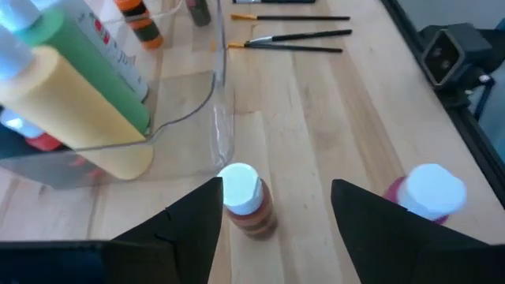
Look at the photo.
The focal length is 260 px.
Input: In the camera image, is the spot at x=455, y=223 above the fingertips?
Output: No.
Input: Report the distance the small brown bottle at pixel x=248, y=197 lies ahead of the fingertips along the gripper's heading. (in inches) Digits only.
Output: 1.2
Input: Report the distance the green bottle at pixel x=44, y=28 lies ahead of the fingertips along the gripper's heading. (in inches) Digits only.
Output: 4.3
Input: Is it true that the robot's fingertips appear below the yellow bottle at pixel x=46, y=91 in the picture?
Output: Yes.
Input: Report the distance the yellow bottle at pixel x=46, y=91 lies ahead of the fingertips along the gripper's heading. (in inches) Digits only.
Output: 2.8
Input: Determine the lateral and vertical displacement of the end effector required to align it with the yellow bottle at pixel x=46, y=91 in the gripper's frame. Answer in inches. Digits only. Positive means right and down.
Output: -5.8, -1.2
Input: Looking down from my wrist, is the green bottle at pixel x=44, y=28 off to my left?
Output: Yes.
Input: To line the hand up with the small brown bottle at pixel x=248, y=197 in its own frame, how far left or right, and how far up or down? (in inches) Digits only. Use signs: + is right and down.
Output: -0.5, 0.9
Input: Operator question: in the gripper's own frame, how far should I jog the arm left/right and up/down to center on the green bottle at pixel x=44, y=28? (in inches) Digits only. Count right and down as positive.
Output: -6.6, -2.9
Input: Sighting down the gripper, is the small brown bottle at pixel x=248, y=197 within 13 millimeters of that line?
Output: No.
